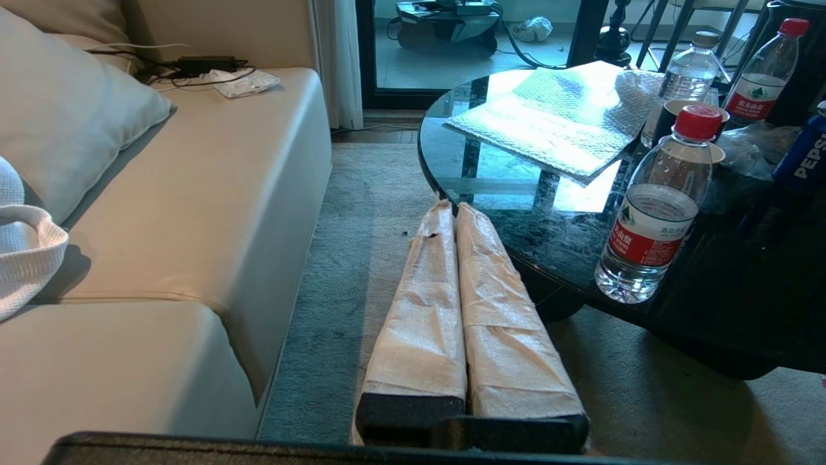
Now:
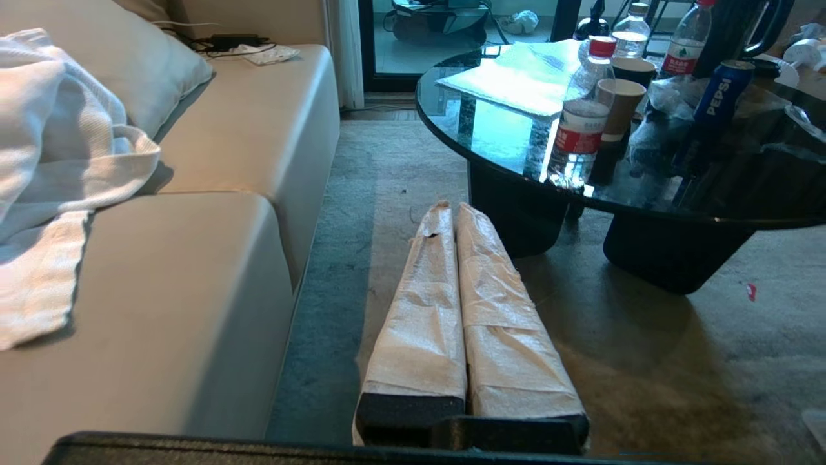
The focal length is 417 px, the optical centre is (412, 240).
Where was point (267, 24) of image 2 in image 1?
[246, 43]
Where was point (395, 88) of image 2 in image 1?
[399, 105]
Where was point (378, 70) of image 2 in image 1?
[379, 83]
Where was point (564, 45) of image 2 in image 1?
[595, 70]
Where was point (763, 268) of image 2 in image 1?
out of view
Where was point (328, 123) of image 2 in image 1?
[314, 167]
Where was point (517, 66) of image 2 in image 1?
[541, 98]
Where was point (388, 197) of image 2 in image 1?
[387, 241]
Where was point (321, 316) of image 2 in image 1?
[301, 406]
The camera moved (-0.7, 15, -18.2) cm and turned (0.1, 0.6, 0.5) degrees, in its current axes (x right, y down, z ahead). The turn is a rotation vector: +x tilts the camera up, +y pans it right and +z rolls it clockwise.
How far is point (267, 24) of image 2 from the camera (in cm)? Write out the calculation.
Same point in image 1: (246, 43)
Lens distortion: small
Without the rotation = (246, 43) rotated by (-0.1, -0.6, -0.5) degrees = (239, 45)
Parallax in x = 239 - 267 = -28 px
Pixels from centre = 239 - 412 = -173 px
Depth = (focal length * move right - pixels from centre * move ahead) / parallax = (417 * (-0.7) - (-173) * (-18.2)) / (-28) = (-291.9 - 3148.6) / (-28) = -3440.5 / (-28) = 122.9 cm
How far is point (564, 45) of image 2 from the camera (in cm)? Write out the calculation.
Same point in image 1: (595, 70)
Lens distortion: small
Without the rotation = (595, 70) rotated by (-0.1, -0.6, -0.5) degrees = (588, 70)
Parallax in y = 70 - 45 = 25 px
Pixels from centre = 70 - 240 = -170 px
Depth = (focal length * move down - pixels from centre * move ahead) / parallax = (417 * 15 - (-170) * (-18.2)) / 25 = (6255 - 3094) / 25 = 3161 / 25 = 126.4 cm
